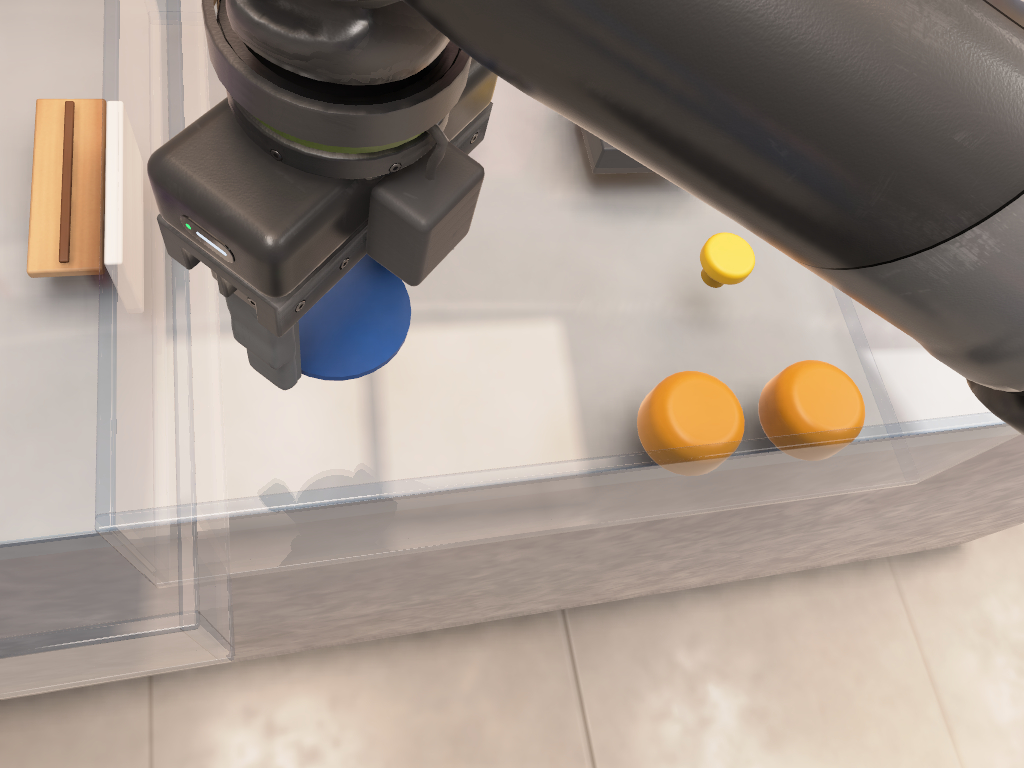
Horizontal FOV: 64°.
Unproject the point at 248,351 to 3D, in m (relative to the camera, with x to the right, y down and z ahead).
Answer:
(-0.104, -0.013, 0.322)

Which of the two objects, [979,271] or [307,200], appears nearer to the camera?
[979,271]

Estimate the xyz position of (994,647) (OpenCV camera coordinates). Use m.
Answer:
(0.825, 0.451, 1.390)

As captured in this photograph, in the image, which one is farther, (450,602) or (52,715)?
(52,715)

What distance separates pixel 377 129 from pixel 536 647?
3.744ft

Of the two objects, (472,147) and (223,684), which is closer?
(472,147)

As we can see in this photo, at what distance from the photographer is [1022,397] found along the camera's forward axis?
198 millimetres

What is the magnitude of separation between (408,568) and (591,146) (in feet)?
1.340

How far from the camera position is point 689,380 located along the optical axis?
51.7 centimetres

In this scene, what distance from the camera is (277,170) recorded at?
0.222 meters

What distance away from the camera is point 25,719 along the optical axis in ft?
3.536

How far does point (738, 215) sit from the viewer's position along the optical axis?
0.180 meters

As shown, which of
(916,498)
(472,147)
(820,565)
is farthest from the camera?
(820,565)

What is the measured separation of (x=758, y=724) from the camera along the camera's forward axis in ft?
4.133

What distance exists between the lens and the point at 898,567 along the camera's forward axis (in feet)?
4.651

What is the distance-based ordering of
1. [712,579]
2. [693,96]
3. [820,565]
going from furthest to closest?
[820,565] > [712,579] > [693,96]

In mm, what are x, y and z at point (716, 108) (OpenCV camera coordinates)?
(39, -53, 155)

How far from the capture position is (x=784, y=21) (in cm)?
14.5

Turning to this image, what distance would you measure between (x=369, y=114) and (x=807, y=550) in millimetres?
1095

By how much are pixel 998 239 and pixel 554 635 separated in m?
1.173

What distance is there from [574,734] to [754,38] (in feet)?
3.956

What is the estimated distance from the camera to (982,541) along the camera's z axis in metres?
1.472

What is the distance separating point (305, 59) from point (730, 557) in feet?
3.280
